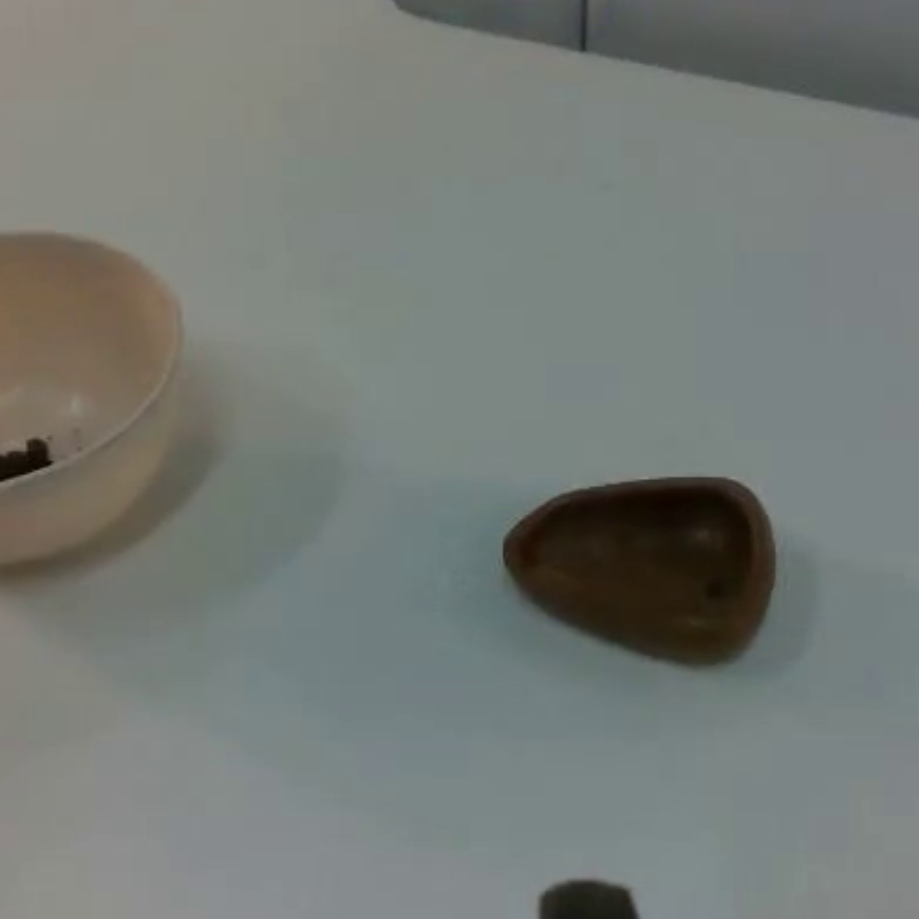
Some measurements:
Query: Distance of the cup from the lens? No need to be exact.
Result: approx. 514 millimetres
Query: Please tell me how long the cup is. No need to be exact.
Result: approx. 92 millimetres
